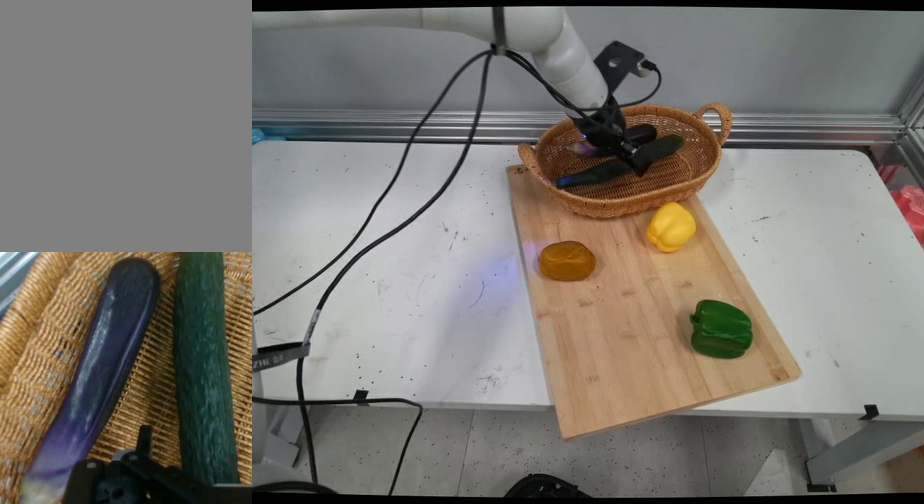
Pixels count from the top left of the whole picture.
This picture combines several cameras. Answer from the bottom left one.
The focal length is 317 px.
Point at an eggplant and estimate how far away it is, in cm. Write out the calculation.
Location: (107, 373)
Edges: (74, 378), (118, 397)
Size in pixels = sqrt((118 - 74)^2 + (397 - 378)^2) = 48 px
Real size ≈ 3.3 cm
Distance from the camera = focal length * real size / size in pixels = 317 * 3.3 / 48 = 21.8 cm
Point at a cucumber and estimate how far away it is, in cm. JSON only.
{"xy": [202, 378], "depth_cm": 19.6}
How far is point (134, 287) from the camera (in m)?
0.224
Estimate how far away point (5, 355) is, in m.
0.189
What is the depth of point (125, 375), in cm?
22.5
